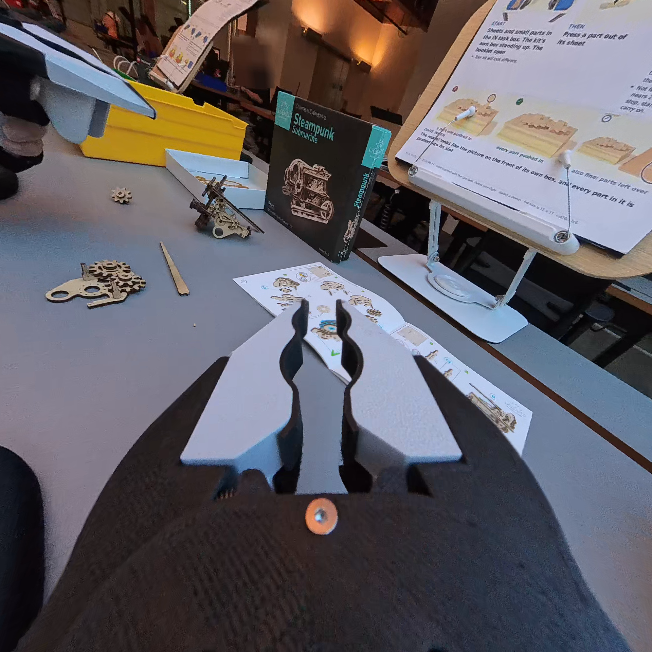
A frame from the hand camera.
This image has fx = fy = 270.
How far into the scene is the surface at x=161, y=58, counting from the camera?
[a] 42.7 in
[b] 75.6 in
[a]
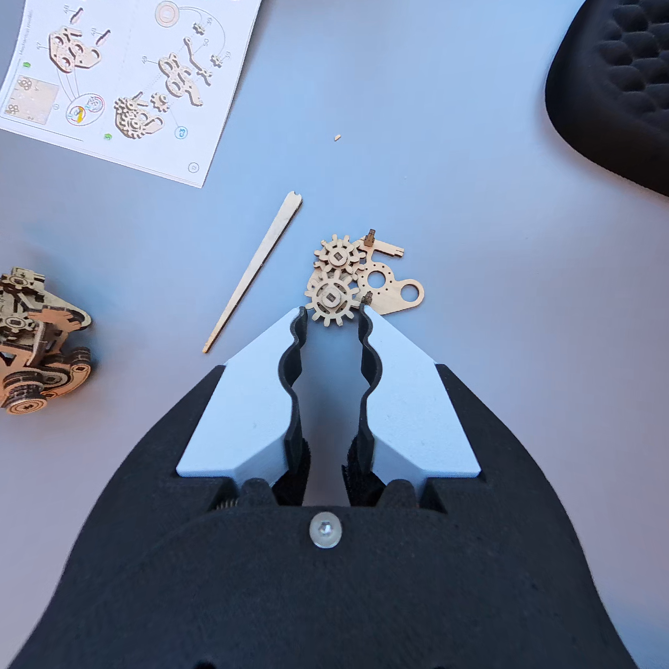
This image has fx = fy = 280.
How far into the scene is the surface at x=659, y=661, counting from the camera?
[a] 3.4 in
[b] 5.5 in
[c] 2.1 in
[b]
